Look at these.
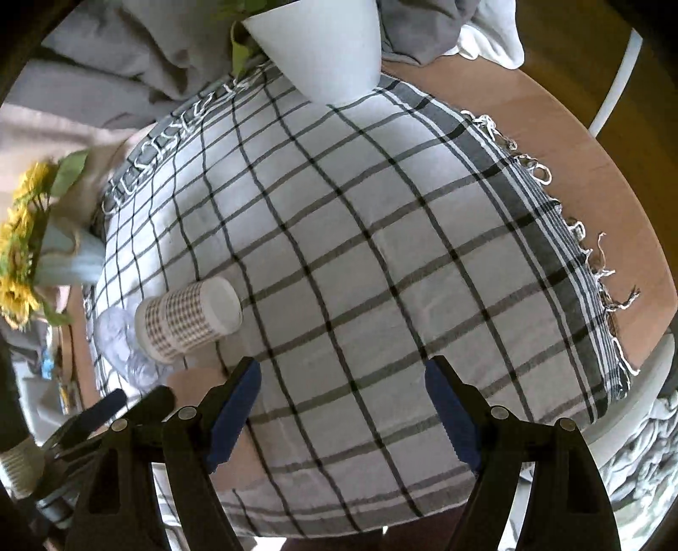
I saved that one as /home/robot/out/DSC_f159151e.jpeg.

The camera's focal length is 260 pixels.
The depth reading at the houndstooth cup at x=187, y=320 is 7 inches.
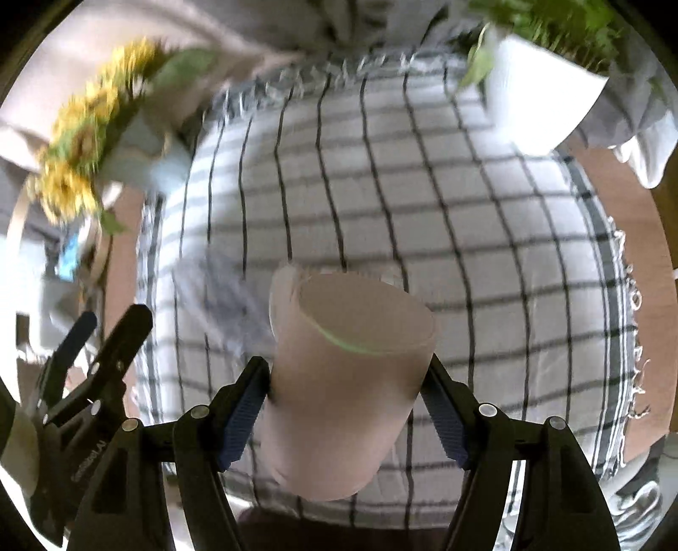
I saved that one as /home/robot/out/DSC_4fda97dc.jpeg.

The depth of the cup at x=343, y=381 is 3 inches.
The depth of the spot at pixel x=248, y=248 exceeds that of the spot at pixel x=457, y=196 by 2 inches.
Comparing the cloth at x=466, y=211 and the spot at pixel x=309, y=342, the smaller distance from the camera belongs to the spot at pixel x=309, y=342.
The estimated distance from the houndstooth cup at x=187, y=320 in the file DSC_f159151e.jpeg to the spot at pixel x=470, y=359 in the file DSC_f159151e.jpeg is 9 inches.
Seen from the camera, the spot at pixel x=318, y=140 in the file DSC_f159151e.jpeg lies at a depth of 10 inches.
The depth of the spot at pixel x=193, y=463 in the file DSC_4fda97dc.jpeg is 2 inches.
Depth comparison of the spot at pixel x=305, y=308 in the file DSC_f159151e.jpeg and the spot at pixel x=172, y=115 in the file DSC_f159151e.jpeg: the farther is the spot at pixel x=172, y=115 in the file DSC_f159151e.jpeg.
